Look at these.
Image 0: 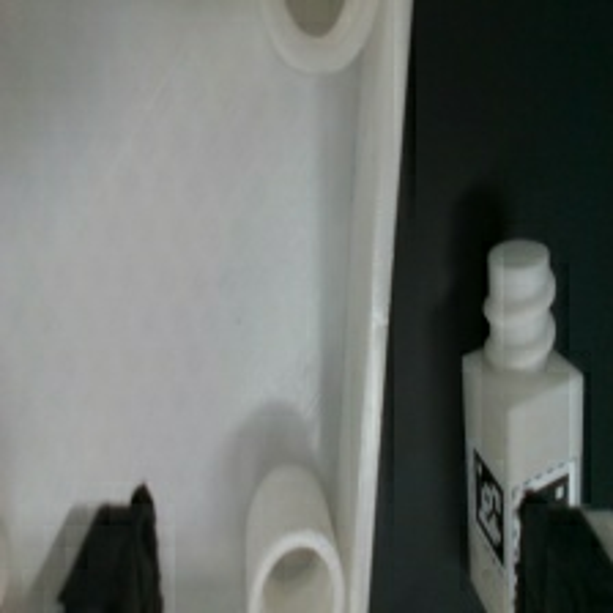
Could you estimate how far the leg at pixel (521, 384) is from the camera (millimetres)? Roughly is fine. 154
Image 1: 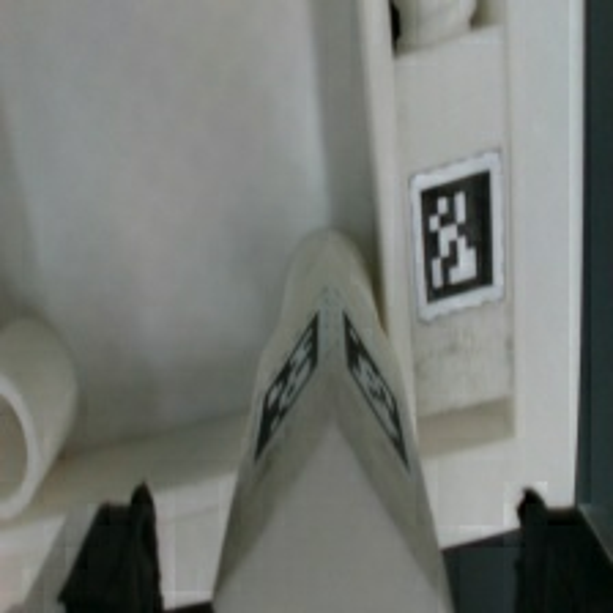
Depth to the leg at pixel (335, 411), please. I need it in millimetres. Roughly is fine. 71
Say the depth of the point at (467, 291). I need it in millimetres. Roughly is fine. 131
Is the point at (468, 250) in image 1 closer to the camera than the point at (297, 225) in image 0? yep
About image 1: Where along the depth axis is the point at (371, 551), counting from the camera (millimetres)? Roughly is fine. 70
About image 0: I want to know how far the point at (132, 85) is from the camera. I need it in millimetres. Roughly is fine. 137
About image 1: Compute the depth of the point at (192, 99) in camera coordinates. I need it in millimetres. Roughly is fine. 147
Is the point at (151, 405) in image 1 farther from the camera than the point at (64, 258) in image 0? yep
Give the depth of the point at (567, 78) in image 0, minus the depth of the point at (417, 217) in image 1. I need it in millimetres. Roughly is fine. 41
